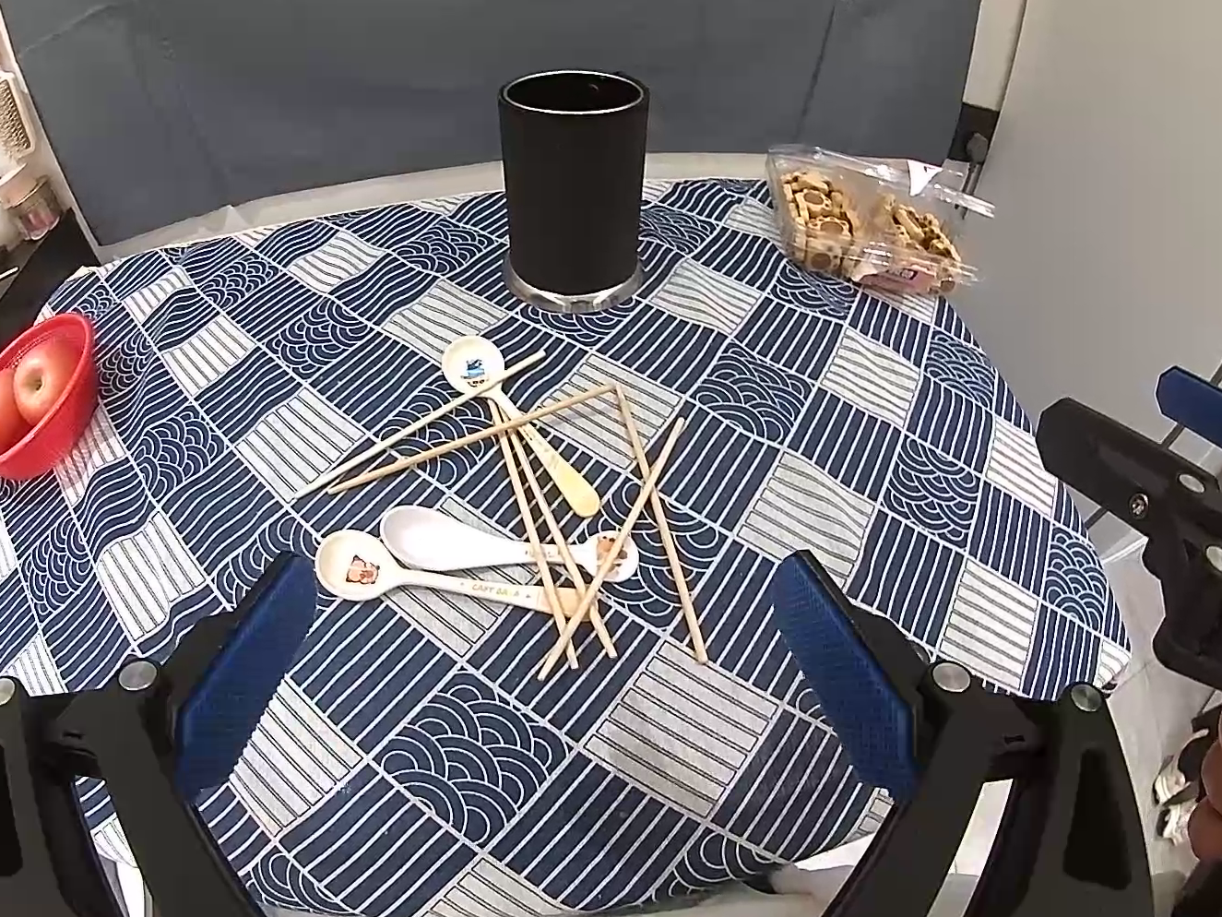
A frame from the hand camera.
### If the robot turns its camera a little to the right, does the red bowl at x=53, y=435 move toward the middle of the view?
no

### Is the pixel column number of the red bowl at x=53, y=435 higher than that of the image's centre column?
no

